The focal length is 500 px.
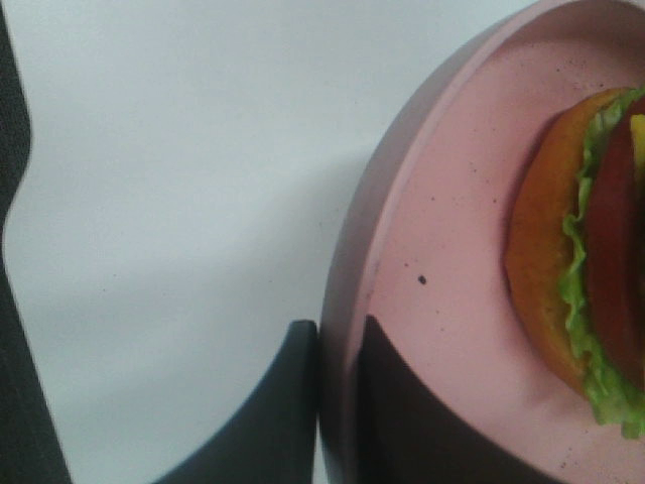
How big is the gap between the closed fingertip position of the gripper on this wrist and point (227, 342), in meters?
0.162

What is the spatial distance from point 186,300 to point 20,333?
73mm

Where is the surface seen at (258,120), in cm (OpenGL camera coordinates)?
(-3.5, 5.5, -27.1)

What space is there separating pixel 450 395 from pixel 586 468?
0.060 m

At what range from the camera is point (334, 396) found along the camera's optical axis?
0.330ft

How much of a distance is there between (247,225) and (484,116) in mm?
152

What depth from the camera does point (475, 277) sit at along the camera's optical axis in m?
0.161

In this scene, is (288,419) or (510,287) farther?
(510,287)

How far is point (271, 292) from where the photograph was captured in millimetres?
281

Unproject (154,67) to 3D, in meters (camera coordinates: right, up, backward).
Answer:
(-0.081, 0.075, -0.244)

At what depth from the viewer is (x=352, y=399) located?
0.325ft

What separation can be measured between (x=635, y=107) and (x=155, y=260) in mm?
207

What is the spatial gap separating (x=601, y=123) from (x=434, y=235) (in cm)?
6.1

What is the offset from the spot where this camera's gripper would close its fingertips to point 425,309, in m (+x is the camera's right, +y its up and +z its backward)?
(0.030, 0.006, -0.029)

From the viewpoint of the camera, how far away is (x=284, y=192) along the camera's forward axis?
280 mm

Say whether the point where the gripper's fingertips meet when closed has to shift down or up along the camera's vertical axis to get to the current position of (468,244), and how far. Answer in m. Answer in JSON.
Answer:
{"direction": "up", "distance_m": 0.025}

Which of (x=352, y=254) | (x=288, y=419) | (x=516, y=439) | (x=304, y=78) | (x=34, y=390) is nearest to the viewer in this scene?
(x=288, y=419)

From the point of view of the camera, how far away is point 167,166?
0.820 ft

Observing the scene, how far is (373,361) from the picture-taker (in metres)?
0.095

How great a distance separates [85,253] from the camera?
23.4 centimetres

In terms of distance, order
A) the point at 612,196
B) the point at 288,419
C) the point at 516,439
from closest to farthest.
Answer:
the point at 288,419, the point at 612,196, the point at 516,439

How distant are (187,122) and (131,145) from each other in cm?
3.0

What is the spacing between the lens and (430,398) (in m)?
0.082

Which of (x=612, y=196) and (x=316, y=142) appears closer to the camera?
(x=612, y=196)

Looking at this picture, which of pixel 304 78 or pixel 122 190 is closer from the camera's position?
pixel 122 190

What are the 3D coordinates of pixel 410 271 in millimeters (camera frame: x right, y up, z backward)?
(25, -14, -145)

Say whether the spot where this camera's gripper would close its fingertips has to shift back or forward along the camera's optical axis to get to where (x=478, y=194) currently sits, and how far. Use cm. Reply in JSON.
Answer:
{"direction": "forward", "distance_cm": 3.8}
